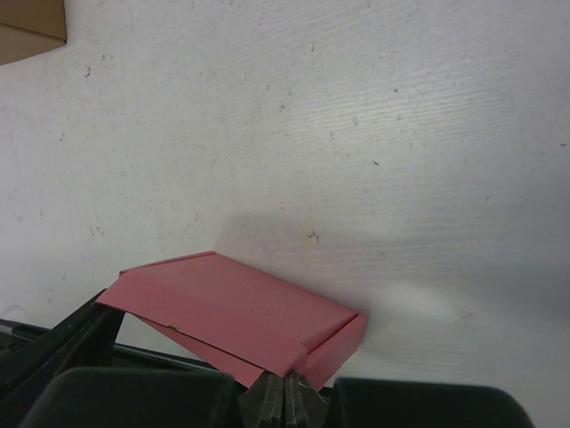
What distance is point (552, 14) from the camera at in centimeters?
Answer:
15.1 cm
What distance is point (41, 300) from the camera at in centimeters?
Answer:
44.6 cm
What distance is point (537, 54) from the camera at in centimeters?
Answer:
15.6 cm
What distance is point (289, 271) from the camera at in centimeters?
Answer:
24.5 cm
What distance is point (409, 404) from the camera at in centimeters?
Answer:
3.6 cm
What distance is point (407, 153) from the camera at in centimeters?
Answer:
19.2 cm
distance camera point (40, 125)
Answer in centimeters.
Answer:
37.7 cm
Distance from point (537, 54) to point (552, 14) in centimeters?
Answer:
1.6 cm
